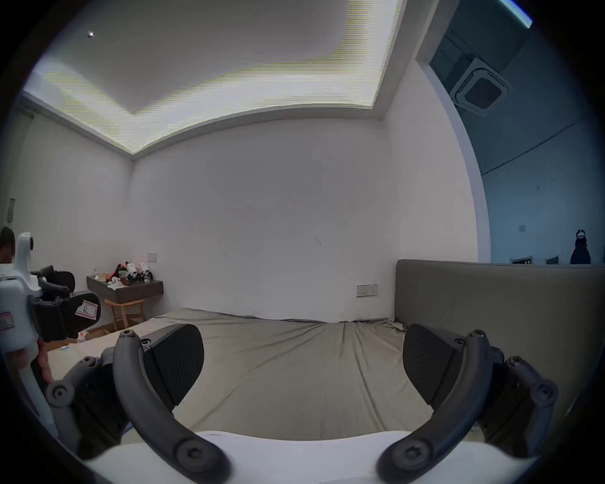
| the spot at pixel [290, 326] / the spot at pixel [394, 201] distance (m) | 1.3 |
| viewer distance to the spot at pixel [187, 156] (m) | 1.6 |
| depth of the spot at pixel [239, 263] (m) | 1.5 |
